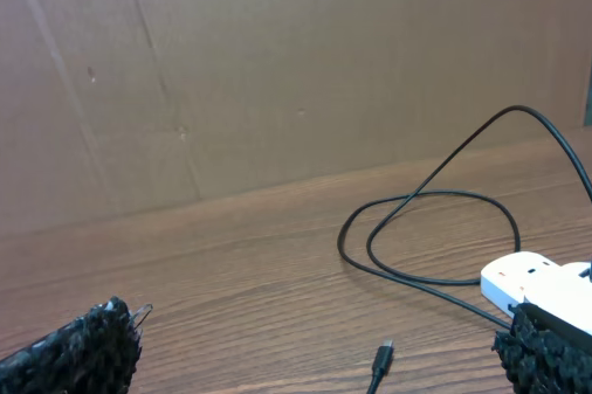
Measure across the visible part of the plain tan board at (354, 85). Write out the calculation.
Physical span ≈ 66.8 cm
Edge pixels: (169, 85), (586, 85)
Apparent span = 586 - 169 = 417 px
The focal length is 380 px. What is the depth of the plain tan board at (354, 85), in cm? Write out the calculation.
Distance = focal length * physical span / apparent span = 380 * 66.8 / 417 = 60.9 cm
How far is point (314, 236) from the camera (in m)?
0.475
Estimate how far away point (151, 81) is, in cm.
56.6
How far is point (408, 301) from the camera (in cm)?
35.0
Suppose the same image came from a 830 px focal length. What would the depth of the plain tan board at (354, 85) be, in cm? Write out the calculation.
Distance = focal length * physical span / apparent span = 830 * 66.8 / 417 = 133.0 cm
